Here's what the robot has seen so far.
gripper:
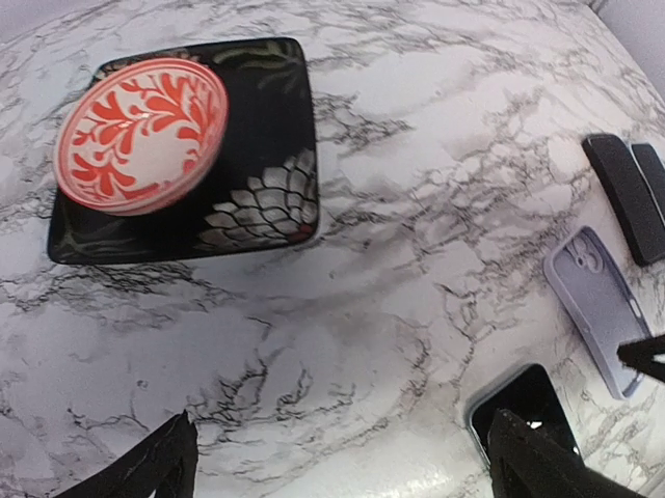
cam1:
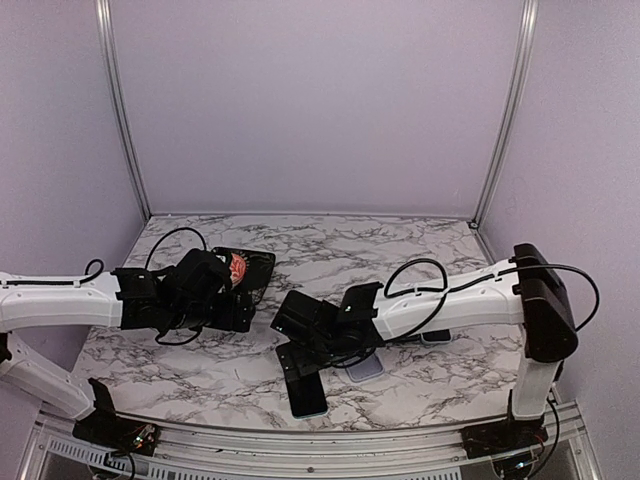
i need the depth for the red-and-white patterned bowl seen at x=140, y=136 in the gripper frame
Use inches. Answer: 8.4
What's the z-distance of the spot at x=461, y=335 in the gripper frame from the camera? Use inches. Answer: 8.8
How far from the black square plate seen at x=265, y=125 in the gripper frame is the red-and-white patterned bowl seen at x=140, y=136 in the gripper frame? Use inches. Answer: 3.7
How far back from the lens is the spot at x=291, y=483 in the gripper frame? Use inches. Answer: 7.1
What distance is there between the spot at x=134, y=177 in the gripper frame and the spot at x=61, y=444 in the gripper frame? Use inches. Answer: 7.7
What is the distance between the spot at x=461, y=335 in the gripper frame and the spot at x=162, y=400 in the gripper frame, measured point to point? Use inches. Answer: 7.9
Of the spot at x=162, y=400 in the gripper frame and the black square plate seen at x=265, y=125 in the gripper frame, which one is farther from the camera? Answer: black square plate seen at x=265, y=125 in the gripper frame
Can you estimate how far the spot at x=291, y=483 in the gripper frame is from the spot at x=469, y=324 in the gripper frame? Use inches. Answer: 6.1
